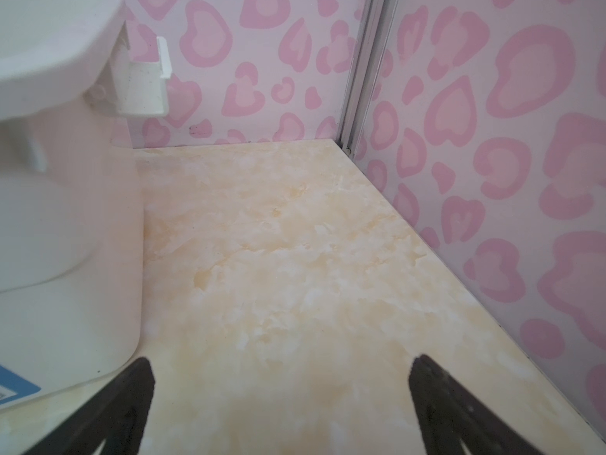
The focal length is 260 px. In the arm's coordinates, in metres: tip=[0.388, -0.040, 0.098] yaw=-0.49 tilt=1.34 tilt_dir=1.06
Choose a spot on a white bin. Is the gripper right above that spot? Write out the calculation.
White bin: pixel (27, 203)
Going straight down, the gripper lands at: (267, 442)
Error right in the picture ≈ -0.077 m
Error up in the picture ≈ 0.023 m
Picture right, in the arm's axes = (cos(yaw), sin(yaw)) = (cos(-0.49), sin(-0.49)) = (0.882, -0.471)
Picture up, in the arm's axes = (-sin(yaw), cos(yaw)) = (0.471, 0.882)
Move = error right * picture right + error up * picture up = -0.077 * (0.882, -0.471) + 0.023 * (0.471, 0.882) = (-0.057, 0.057) m
Goal = tip + move = (0.388, -0.040) + (-0.057, 0.057) = (0.331, 0.017) m
Length of the move = sqrt((-0.057)^2 + 0.057^2) = 0.081 m
Lined up (within 0.02 m)? 0.081 >= 0.02, so no
